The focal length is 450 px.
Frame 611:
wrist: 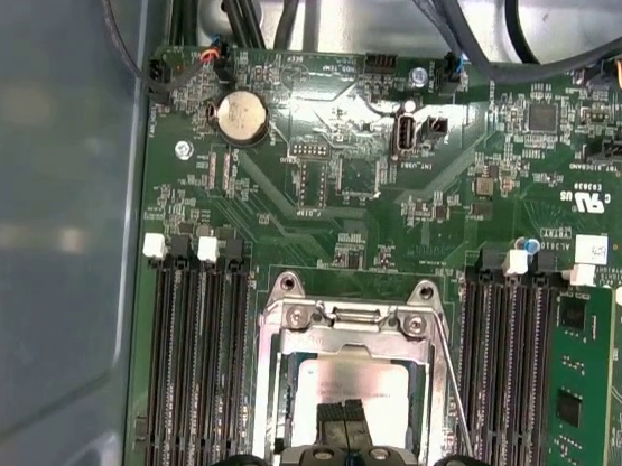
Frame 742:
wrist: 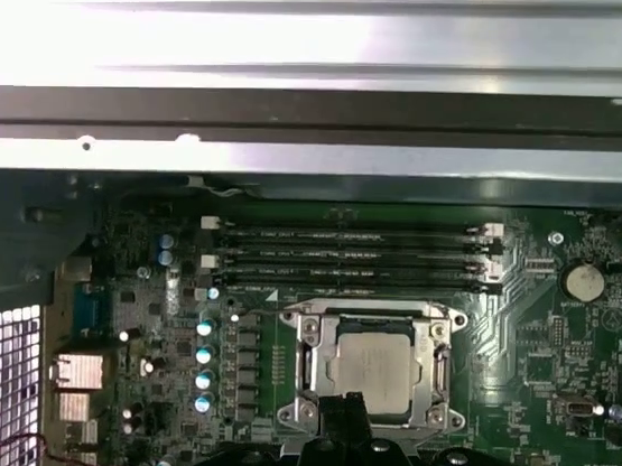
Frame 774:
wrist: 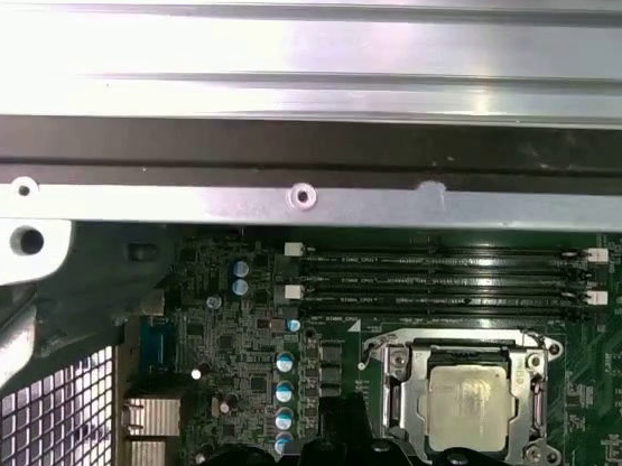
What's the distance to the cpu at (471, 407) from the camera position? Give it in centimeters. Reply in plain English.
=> It's about 21.7 cm away.
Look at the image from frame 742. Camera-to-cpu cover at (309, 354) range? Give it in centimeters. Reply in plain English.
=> It's about 24.0 cm away.
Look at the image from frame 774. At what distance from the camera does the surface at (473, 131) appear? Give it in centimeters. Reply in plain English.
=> Looks like 7.8 cm.
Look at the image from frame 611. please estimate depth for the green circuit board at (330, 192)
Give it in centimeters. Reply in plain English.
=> 18.2 cm.
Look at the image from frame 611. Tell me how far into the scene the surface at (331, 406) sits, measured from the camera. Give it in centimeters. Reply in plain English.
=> I'd estimate 15.0 cm.
